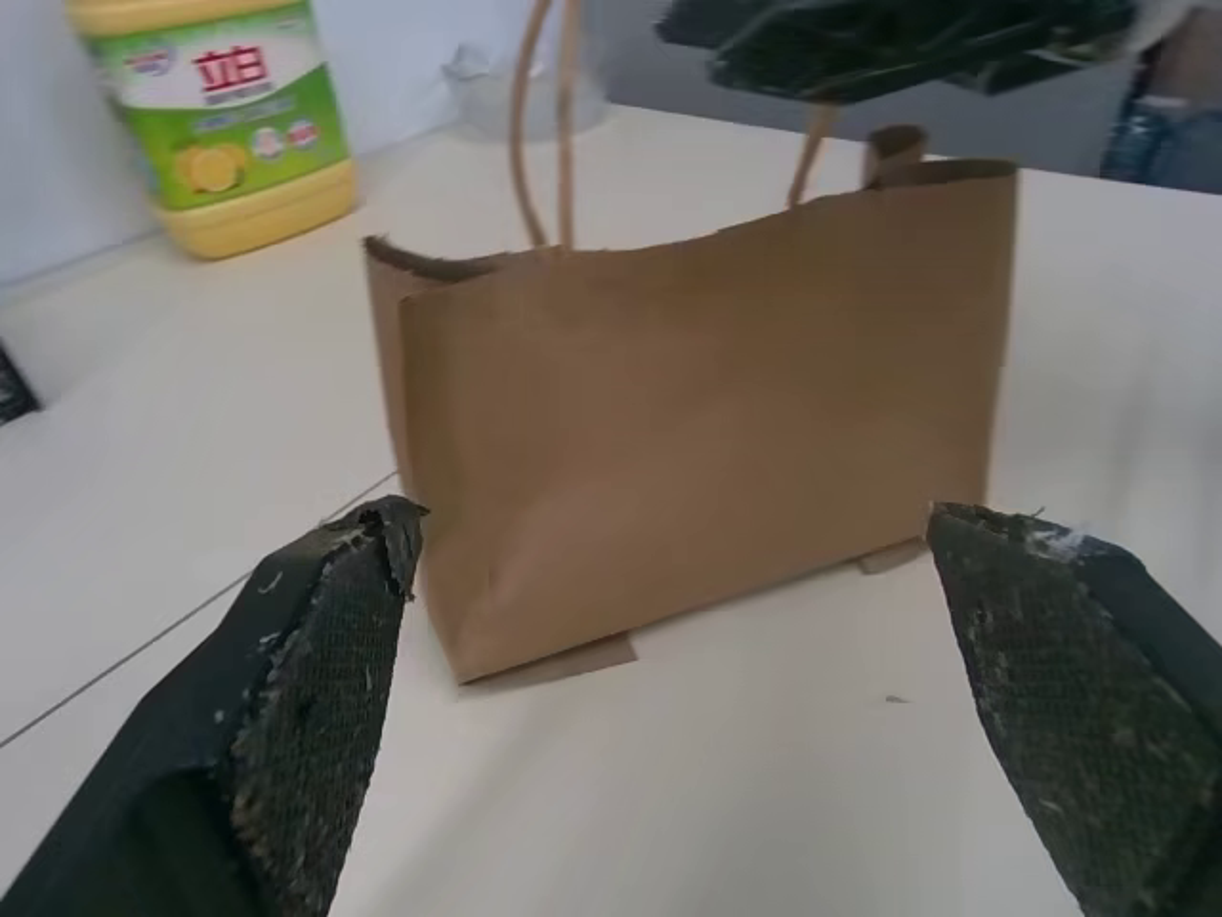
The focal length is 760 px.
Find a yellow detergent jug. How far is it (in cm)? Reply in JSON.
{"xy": [220, 115], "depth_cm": 48.2}
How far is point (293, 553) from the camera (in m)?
0.079
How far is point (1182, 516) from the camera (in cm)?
27.9
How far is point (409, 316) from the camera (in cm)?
19.4
